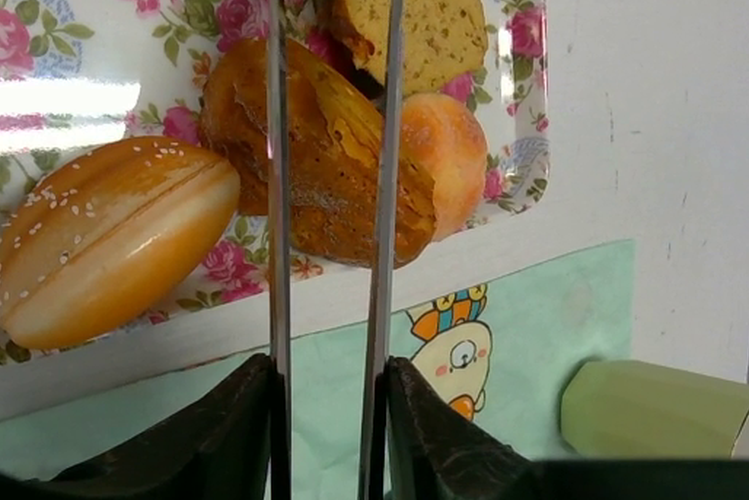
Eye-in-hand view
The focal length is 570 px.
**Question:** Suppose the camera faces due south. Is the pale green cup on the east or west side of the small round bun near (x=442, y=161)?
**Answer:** west

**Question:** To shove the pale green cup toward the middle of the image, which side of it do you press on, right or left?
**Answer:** right

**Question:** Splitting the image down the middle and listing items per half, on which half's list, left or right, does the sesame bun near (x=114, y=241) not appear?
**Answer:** right

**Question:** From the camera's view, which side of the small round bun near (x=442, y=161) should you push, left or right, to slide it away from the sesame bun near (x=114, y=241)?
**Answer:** left

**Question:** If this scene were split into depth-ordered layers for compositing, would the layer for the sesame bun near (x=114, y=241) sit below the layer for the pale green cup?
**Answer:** no

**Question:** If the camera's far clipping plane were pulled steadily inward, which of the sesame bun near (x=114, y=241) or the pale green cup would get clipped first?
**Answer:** the pale green cup

